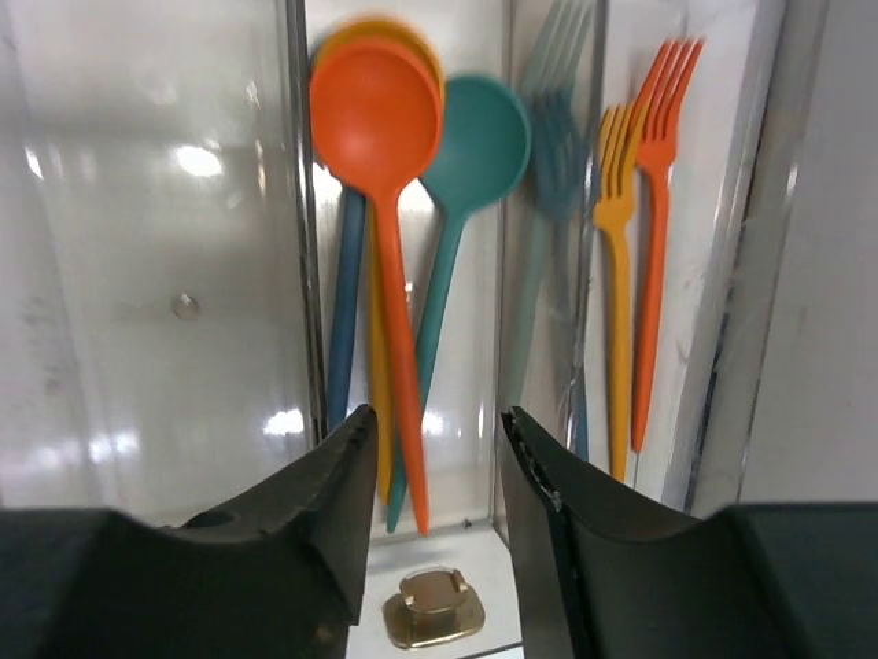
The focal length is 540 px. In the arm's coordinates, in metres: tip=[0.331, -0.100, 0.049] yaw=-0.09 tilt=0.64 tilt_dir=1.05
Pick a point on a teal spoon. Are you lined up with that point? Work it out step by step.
Teal spoon: at (480, 164)
Going straight down, the gripper lands at: (399, 364)
Error right in the picture ≈ 0.030 m
Error up in the picture ≈ 0.069 m
Picture right, in the arm's axes = (cos(yaw), sin(yaw)) = (cos(-0.09), sin(-0.09)) = (0.996, -0.090)
Picture up, in the arm's axes = (-sin(yaw), cos(yaw)) = (0.090, 0.996)
Move = error right × picture right + error up × picture up = 0.030 × (0.996, -0.090) + 0.069 × (0.090, 0.996) = (0.036, 0.066) m
New position = tip + move = (0.331, -0.100) + (0.036, 0.066) = (0.367, -0.034) m
Length of the move = √(0.036² + 0.066²) = 0.075 m
Lined up (within 0.02 m)? 0.075 ≥ 0.02, so no
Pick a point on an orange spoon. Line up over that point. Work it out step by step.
Orange spoon: at (376, 103)
Going straight down, the gripper lands at: (399, 364)
Error right in the picture ≈ -0.007 m
Error up in the picture ≈ 0.086 m
Picture right, in the arm's axes = (cos(yaw), sin(yaw)) = (cos(-0.09), sin(-0.09)) = (0.996, -0.090)
Picture up, in the arm's axes = (-sin(yaw), cos(yaw)) = (0.090, 0.996)
Move = error right × picture right + error up × picture up = -0.007 × (0.996, -0.090) + 0.086 × (0.090, 0.996) = (0.001, 0.086) m
New position = tip + move = (0.331, -0.100) + (0.001, 0.086) = (0.332, -0.014) m
Length of the move = √(0.001² + 0.086²) = 0.086 m
Lined up to begin with (within 0.02 m)? 0.086 ≥ 0.02, so no
